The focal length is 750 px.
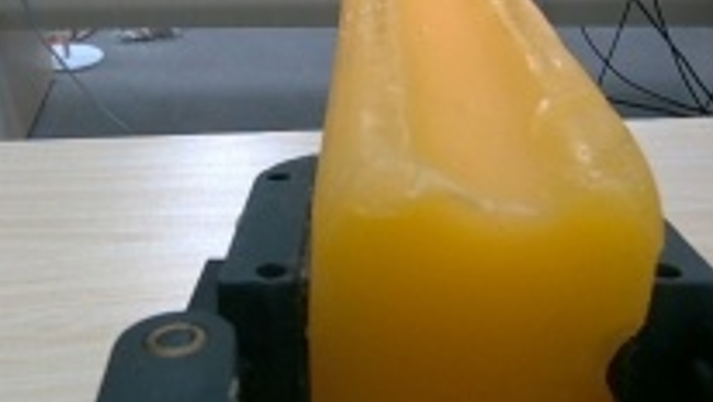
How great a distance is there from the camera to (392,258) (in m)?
0.067

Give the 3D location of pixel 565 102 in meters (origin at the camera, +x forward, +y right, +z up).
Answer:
(0.079, 0.022, 0.011)

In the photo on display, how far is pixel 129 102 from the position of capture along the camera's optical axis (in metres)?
1.953

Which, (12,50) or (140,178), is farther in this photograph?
(12,50)

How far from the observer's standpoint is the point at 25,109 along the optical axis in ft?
5.723

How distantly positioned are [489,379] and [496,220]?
17mm

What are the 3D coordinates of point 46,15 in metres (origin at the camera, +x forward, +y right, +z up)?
(1.524, -0.629, 0.378)

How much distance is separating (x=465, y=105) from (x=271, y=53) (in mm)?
2273

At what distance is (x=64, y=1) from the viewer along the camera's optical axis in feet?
4.978

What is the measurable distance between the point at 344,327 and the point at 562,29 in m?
1.890

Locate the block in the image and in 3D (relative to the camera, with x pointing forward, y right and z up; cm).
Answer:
[472, 268], at (6.7, 1.0, -0.6)

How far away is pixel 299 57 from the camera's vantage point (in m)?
2.289

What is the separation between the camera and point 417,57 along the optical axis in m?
0.091

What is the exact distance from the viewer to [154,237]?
37.8 cm

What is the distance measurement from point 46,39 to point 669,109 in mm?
1650

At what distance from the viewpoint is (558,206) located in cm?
6.7

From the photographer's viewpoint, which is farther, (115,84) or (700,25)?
(115,84)

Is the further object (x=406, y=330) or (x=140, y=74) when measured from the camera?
(x=140, y=74)
